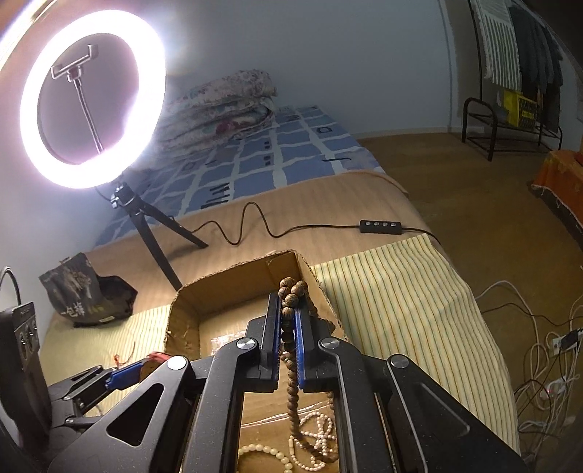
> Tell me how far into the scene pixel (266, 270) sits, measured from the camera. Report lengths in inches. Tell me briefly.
10.7 inches or so.
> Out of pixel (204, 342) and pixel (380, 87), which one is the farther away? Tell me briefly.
Pixel (380, 87) is the farther one.
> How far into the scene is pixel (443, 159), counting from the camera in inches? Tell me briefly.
That's 42.0 inches.
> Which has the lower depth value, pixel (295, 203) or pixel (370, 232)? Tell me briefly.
pixel (370, 232)
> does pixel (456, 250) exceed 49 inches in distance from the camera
No.
